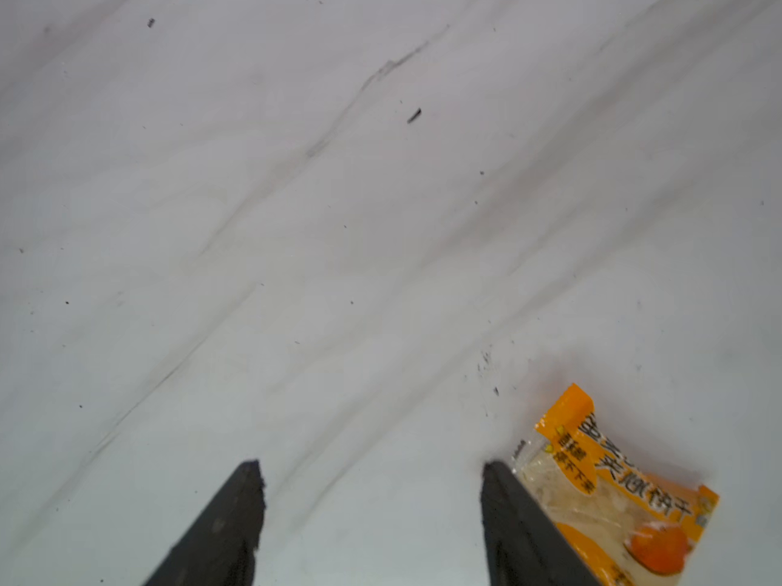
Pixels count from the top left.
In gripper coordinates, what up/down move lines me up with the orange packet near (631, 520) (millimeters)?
Go 109mm down.
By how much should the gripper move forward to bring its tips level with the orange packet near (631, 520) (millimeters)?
Approximately 63mm.
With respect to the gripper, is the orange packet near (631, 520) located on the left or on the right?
That's right.
